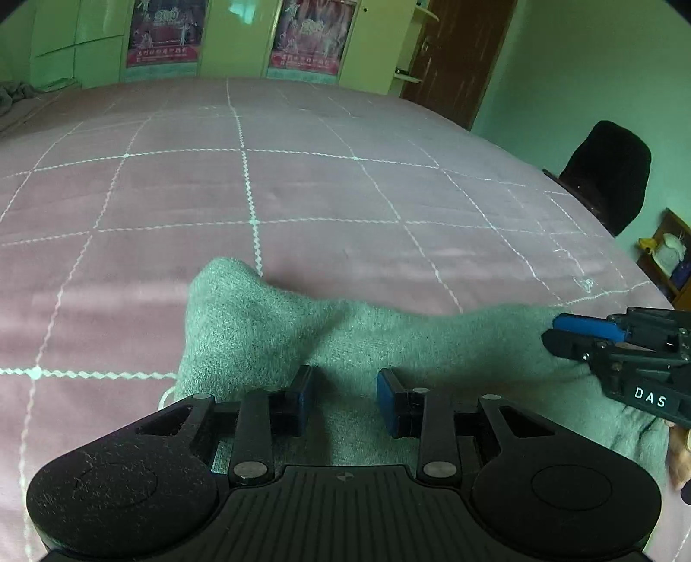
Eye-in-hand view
the wide bed located at [328, 190] range from camera:
0.333m
the spot at pixel [143, 298] range from camera:
0.176m
the spot at pixel [556, 101] range from camera:
1.779m
the spot at pixel [520, 138] range from camera:
2.225m
the spot at pixel [82, 265] range from camera:
0.178m
the spot at pixel [163, 133] range from camera:
0.381m
